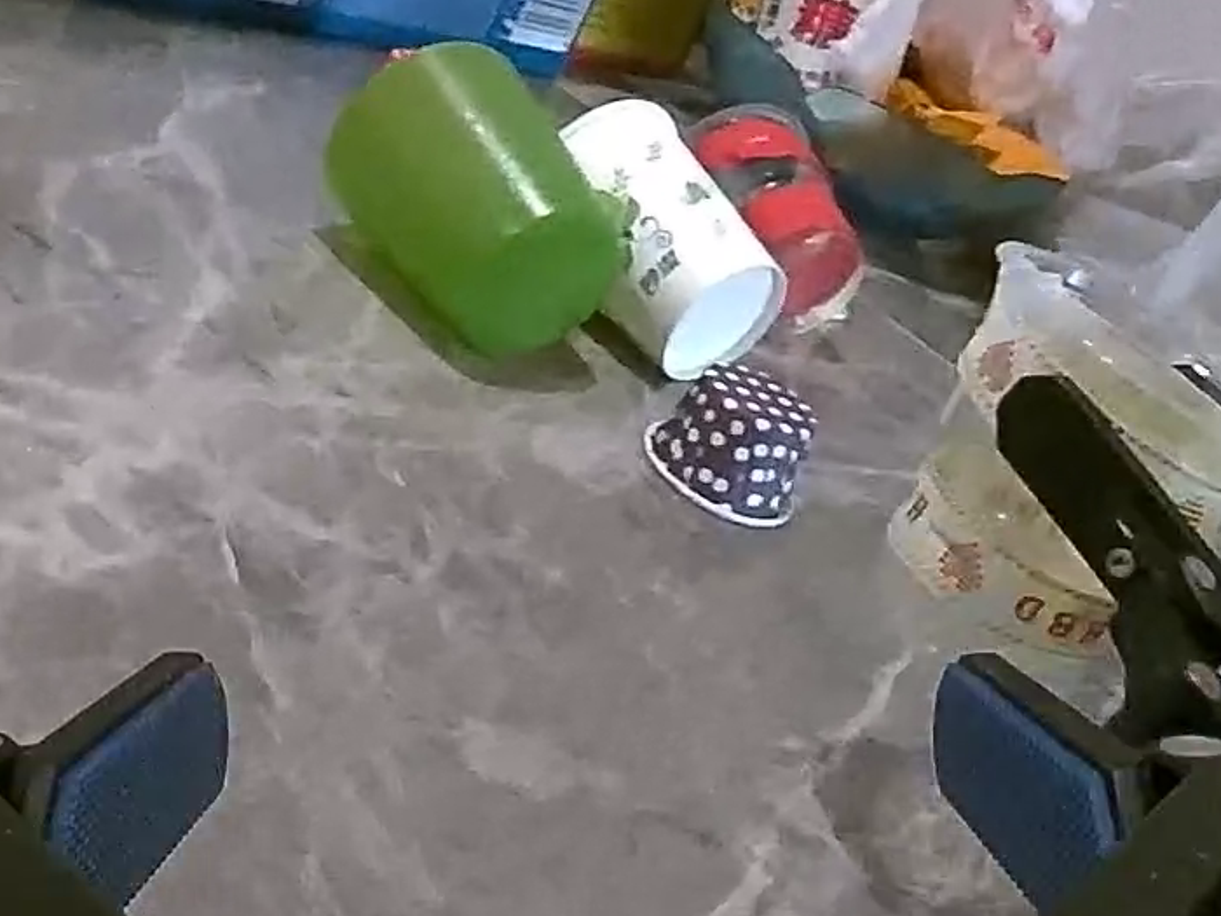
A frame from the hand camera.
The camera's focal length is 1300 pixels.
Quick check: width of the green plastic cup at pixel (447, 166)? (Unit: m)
about 0.064 meters
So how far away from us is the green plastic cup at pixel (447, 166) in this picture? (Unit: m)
about 0.382 meters
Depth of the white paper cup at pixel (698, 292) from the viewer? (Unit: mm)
about 414 millimeters
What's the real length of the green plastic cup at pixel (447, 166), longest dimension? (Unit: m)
about 0.100 meters
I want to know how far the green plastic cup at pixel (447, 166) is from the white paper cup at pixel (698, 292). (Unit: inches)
about 3.6 inches
